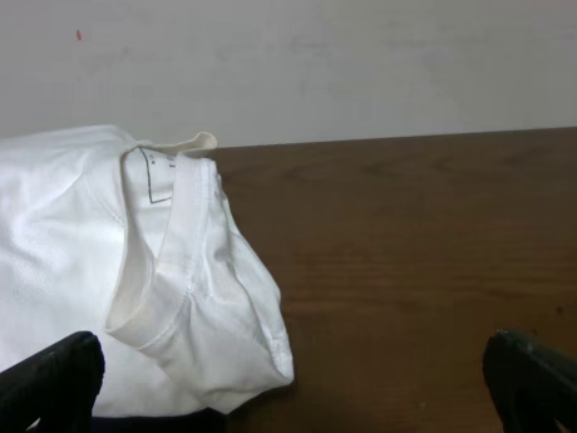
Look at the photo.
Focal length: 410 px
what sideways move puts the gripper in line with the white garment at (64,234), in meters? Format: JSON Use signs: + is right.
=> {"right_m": -0.113}
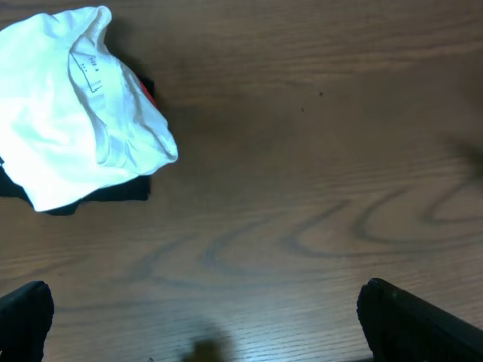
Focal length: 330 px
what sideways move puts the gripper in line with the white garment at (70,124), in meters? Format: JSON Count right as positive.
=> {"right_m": -0.142}
